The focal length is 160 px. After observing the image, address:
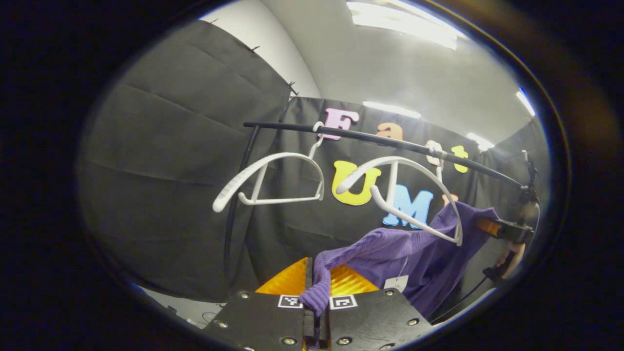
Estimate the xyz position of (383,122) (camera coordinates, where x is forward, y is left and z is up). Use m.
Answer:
(1.139, -0.608, 0.536)

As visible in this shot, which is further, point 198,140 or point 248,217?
point 248,217

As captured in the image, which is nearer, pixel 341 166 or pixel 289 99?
pixel 341 166

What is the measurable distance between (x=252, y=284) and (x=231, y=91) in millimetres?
1522

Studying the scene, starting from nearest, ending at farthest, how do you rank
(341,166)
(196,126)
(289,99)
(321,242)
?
(196,126), (321,242), (341,166), (289,99)

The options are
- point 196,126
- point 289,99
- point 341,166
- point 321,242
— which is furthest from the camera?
point 289,99

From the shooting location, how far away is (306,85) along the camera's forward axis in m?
2.159

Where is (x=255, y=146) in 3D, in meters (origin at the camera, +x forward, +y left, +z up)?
(1.009, 0.385, 0.256)

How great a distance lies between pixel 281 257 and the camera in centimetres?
89.2

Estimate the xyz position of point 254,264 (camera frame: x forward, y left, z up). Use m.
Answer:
(0.890, 0.404, -0.693)

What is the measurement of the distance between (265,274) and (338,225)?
654mm

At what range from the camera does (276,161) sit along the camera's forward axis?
42.35 inches

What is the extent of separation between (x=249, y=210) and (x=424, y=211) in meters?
1.185

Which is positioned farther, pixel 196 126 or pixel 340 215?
pixel 340 215

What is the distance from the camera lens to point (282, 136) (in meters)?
1.136

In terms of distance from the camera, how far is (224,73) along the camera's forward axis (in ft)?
2.112

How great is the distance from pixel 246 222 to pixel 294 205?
360 millimetres

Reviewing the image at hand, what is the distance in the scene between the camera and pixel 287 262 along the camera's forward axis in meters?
0.877

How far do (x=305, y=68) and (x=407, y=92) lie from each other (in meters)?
1.882

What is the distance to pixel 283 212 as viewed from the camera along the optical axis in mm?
979

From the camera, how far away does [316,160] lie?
3.642 feet

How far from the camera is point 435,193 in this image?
817mm

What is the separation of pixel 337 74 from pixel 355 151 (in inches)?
89.16
